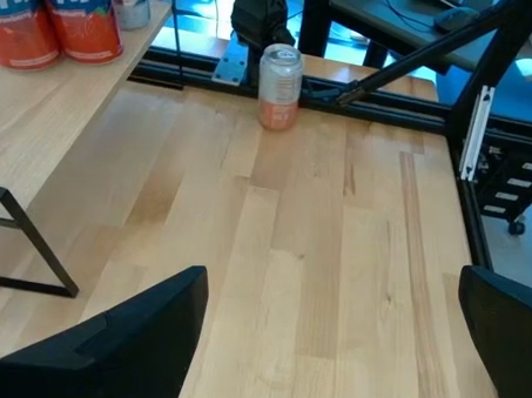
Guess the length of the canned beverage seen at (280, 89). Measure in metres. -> I'd say 0.128 m.
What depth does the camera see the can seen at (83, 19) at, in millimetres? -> Approximately 396 mm.
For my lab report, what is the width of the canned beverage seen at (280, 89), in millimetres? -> roughly 61 mm
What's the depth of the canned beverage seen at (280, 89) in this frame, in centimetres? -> Depth: 57.2 cm.
